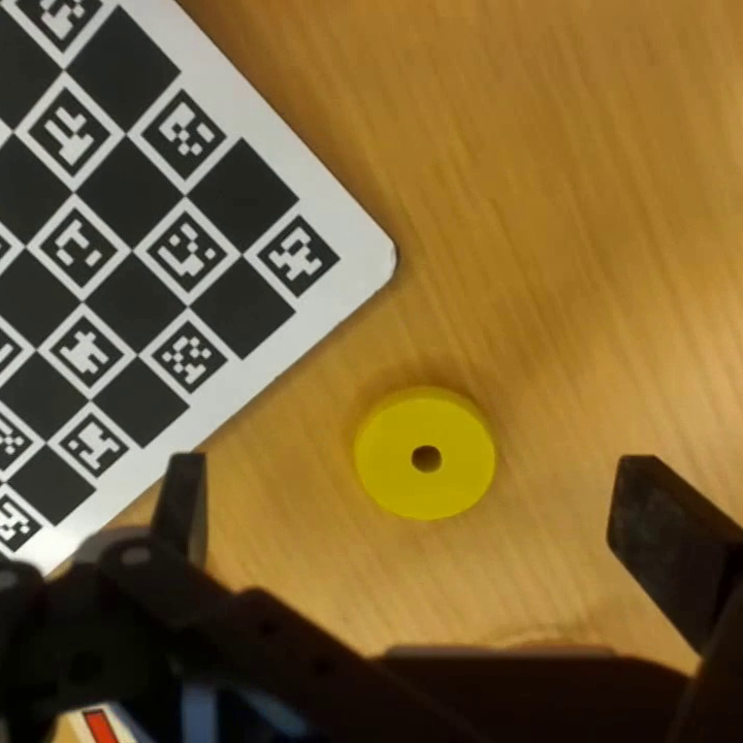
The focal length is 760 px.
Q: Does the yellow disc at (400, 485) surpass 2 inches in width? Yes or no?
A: no
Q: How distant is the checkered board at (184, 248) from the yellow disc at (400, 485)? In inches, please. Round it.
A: Estimated: 3 inches.
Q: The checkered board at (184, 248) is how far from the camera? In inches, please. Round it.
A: Maybe 7 inches.
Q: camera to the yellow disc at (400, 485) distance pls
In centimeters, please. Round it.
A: Close to 20 centimeters.
